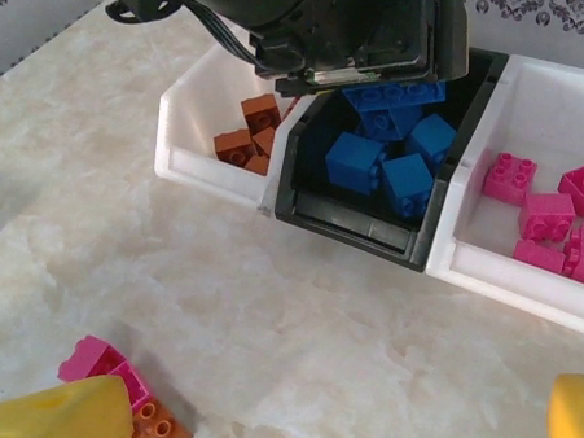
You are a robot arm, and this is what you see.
In the gripper's forward direction, the gap from the tips to the pink brick at [508, 183] measures 29.2 cm.
Weighing the black container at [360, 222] against the blue lego at [355, 158], the one closer to the hand is the black container.
The axial distance from the jaws to the orange-brown lego at [159, 437] is 14.5 cm.
Seen from the hand camera, aiming at the orange-brown lego at [159, 437] calls for a shift down.
